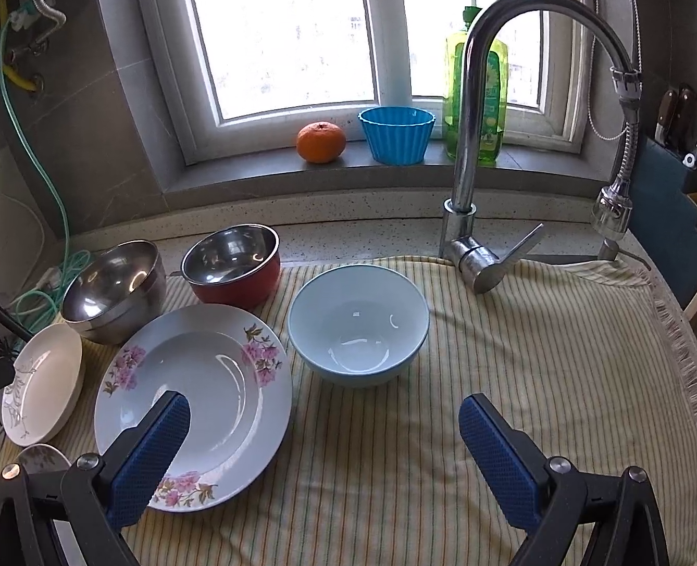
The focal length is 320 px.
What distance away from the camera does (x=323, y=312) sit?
291 millimetres

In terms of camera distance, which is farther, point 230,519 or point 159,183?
point 159,183

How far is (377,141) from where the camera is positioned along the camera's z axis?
16.94 inches

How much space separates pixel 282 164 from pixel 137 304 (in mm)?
319

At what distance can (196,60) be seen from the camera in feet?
1.41

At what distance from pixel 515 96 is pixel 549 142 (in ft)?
0.40

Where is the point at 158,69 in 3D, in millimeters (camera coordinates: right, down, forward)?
(-335, -402, 417)

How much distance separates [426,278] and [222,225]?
362 millimetres

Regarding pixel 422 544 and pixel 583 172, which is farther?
pixel 583 172

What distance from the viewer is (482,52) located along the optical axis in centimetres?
22.0

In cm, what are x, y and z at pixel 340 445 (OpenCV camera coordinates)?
(-0.5, 12.9, 23.4)

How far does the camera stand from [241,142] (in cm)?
54.0

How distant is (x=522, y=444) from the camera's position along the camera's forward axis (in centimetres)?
7.4

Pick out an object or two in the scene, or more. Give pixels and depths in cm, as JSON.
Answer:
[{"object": "light blue bowl", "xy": [358, 325], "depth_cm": 28.9}, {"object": "blue flowered plate", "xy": [197, 409], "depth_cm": 25.7}, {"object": "blue ribbed cup", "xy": [397, 135], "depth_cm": 41.3}, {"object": "green soap bottle", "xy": [495, 103], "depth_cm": 39.6}, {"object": "faucet", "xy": [473, 148], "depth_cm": 29.7}]

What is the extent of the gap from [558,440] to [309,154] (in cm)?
47.8

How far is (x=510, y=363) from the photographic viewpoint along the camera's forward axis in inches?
10.76

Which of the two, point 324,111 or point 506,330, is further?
point 324,111

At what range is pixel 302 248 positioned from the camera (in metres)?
0.47
